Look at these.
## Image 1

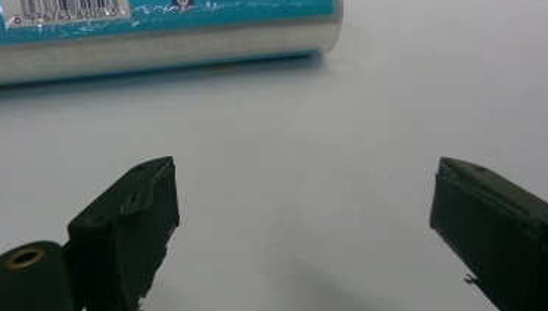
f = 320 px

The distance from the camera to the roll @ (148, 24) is 177 millimeters.
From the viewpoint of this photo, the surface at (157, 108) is 191 millimeters away.
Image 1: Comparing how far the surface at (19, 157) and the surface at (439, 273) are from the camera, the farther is the surface at (19, 157).
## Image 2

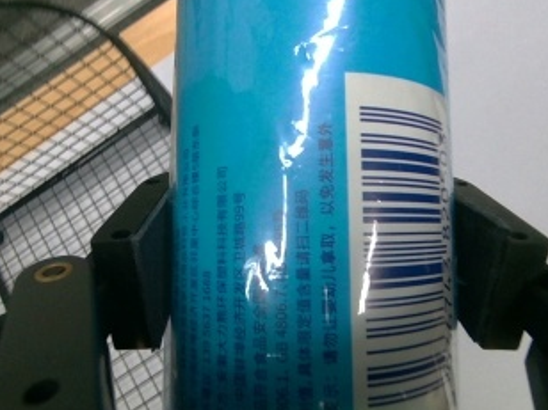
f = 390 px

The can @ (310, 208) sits 65 millimeters from the camera.
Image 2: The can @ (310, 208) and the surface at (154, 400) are 275 millimeters apart.
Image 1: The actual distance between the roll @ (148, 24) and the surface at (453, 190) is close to 171 millimeters.
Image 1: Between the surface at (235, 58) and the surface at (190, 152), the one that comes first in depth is the surface at (190, 152).
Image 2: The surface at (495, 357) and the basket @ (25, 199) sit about 381 millimeters from each other.
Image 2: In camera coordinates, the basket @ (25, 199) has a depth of 320 millimeters.
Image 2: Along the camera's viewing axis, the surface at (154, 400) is 281 millimeters out.
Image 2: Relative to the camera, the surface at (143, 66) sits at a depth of 266 millimeters.
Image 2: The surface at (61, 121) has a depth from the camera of 324 millimeters.
